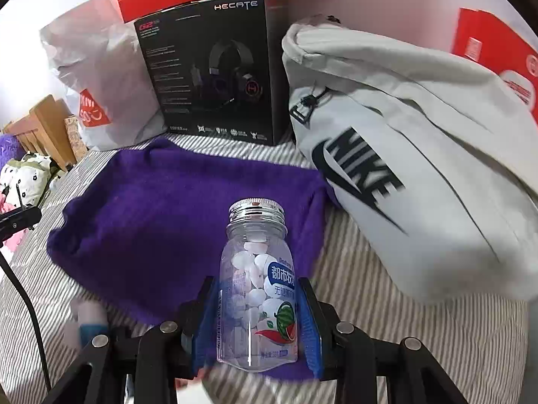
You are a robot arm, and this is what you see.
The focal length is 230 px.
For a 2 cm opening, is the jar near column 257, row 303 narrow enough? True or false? False.
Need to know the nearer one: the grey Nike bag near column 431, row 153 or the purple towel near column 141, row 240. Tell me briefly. It's the grey Nike bag.
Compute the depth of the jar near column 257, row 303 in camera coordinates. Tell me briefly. Approximately 8.9 cm.
